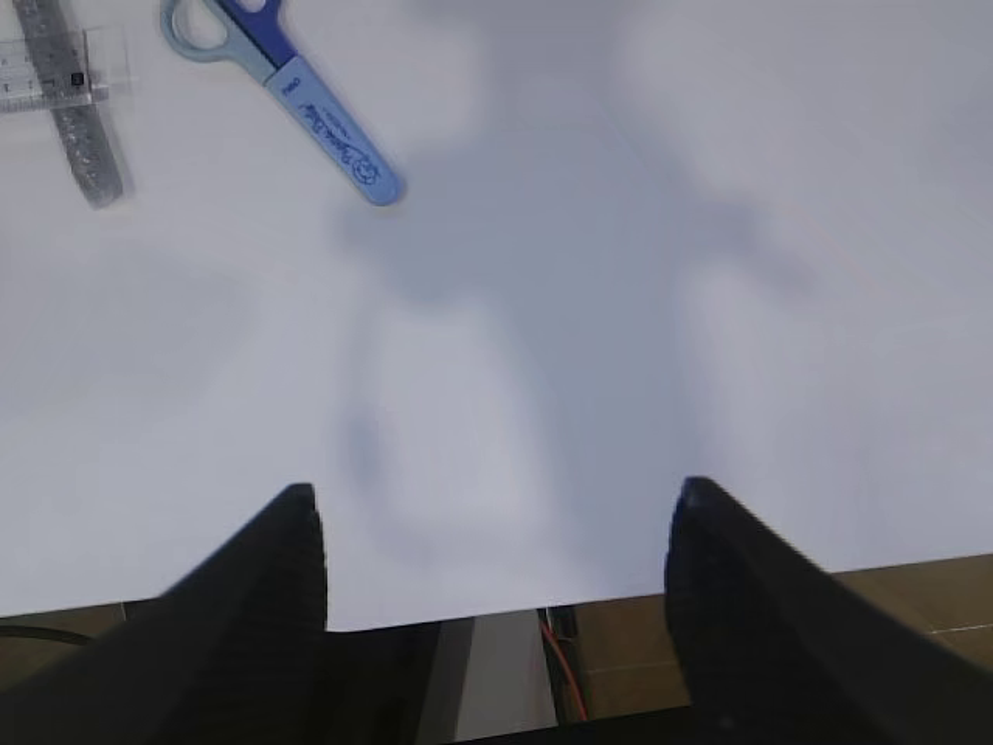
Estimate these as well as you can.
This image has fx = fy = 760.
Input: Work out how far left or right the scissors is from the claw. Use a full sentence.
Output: The sideways correction needed to align the end effector with the scissors is 9.0 centimetres to the left.
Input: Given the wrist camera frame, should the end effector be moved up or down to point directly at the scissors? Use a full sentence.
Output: The gripper, to aim squarely at the scissors, must move in the image up.
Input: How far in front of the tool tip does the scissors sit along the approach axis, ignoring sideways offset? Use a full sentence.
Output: In the gripper's forward direction, the gap from the tips to the scissors measures 23.5 centimetres.
